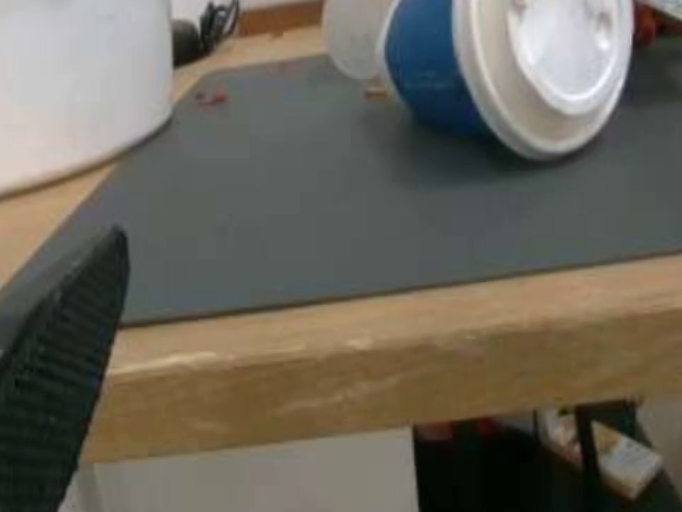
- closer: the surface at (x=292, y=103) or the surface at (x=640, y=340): The surface at (x=640, y=340).
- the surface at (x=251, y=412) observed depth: 0.21m.
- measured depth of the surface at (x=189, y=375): 0.21m.
